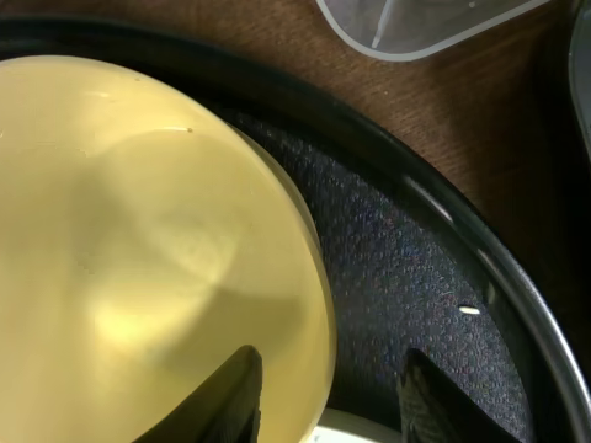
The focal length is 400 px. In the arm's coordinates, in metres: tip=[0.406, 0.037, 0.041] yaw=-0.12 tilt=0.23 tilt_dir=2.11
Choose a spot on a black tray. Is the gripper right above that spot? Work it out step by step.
Black tray: pixel (418, 259)
Where the gripper would land: (346, 290)
Offset right in the image ≈ 0.023 m
Offset up in the image ≈ 0.013 m
Image right, in the arm's axes = (cos(yaw), sin(yaw)) = (cos(-0.12), sin(-0.12)) = (0.993, -0.120)
Image up, in the arm's axes = (-sin(yaw), cos(yaw)) = (0.120, 0.993)
Move = offset right × image right + offset up × image up = 0.023 × (0.993, -0.120) + 0.013 × (0.120, 0.993) = (0.024, 0.010) m
New position = tip + move = (0.406, 0.037) + (0.024, 0.010) = (0.430, 0.047) m
Length of the move = √(0.024² + 0.010²) = 0.026 m
Lined up (within 0.02 m)? 0.026 ≥ 0.02, so no
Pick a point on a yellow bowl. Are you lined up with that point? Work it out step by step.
Yellow bowl: pixel (129, 263)
Where the gripper would land: (346, 290)
Offset right in the image ≈ -0.078 m
Offset up in the image ≈ 0.007 m
Image right, in the arm's axes = (cos(yaw), sin(yaw)) = (cos(-0.12), sin(-0.12)) = (0.993, -0.120)
Image up, in the arm's axes = (-sin(yaw), cos(yaw)) = (0.120, 0.993)
Move = offset right × image right + offset up × image up = -0.078 × (0.993, -0.120) + 0.007 × (0.120, 0.993) = (-0.077, 0.016) m
New position = tip + move = (0.406, 0.037) + (-0.077, 0.016) = (0.329, 0.053) m
Length of the move = √((-0.077)² + 0.016²) = 0.079 m
Lined up (within 0.02 m)? 0.079 ≥ 0.02, so no
